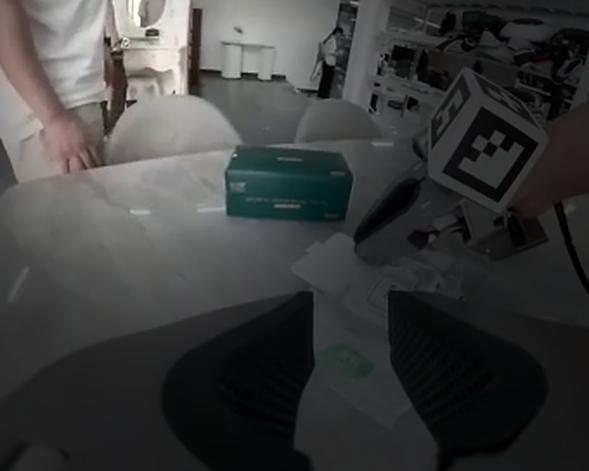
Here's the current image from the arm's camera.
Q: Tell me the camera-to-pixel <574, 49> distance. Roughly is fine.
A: Roughly 0.55 m from the viewpoint.
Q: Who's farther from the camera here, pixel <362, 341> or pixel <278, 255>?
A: My answer is pixel <278, 255>.
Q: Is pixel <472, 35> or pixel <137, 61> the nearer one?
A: It looks like pixel <472, 35> is nearer.
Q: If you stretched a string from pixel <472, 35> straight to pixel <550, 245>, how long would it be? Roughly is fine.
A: Around 1.43 m.
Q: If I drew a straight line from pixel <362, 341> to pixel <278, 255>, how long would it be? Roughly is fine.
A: Close to 0.15 m.
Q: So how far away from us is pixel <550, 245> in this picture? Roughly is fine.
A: Looks like 0.35 m.
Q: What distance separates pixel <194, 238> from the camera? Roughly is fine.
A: It's about 0.34 m away.
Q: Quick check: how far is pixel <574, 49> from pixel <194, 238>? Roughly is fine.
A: 1.60 m
